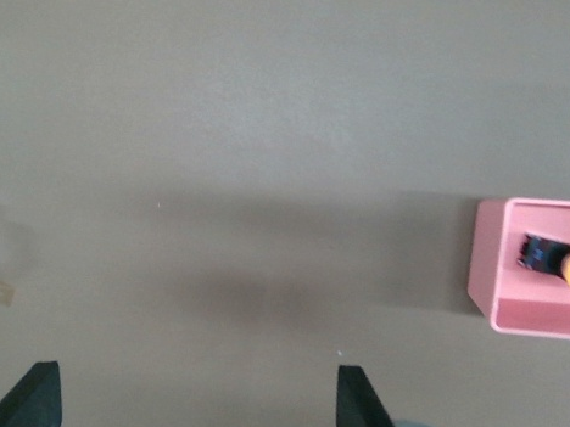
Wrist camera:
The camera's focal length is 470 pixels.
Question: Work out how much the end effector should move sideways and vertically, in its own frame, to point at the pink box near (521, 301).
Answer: 11.1 in right / 2.4 in down

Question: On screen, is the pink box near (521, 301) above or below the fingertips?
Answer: Above

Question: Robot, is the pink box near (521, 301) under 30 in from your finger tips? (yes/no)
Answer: Yes

